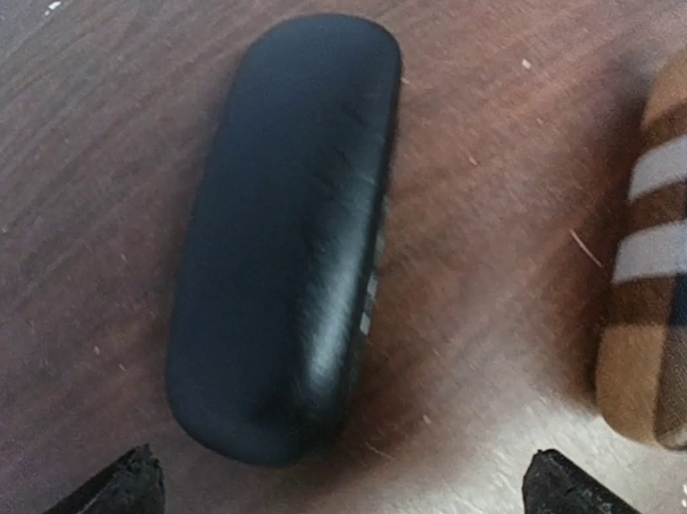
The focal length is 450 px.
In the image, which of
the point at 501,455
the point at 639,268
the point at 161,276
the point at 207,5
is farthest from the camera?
the point at 207,5

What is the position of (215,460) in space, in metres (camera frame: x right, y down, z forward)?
(-0.049, 0.078, 0.154)

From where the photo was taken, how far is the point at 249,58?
151 millimetres

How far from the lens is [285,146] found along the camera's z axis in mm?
137

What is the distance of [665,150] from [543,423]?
0.357ft

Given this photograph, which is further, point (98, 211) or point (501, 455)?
point (98, 211)

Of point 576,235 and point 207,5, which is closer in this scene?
point 576,235

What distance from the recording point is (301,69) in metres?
0.14

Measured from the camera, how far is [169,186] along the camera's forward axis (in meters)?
0.17

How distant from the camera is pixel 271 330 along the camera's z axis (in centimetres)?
12.8

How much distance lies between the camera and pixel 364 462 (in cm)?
15.1

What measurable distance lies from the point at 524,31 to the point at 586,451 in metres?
0.18

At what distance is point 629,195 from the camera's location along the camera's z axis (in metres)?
0.15

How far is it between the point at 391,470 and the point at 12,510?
18.8 cm

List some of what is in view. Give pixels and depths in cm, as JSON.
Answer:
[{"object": "shut black case", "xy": [288, 237], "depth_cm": 13.1}, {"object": "shut plaid case", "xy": [686, 251], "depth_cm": 10.6}]

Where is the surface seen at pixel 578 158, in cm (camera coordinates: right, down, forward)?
(9.7, -4.0, 16.3)

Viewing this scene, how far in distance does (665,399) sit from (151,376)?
178mm

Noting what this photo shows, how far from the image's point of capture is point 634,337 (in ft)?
0.39
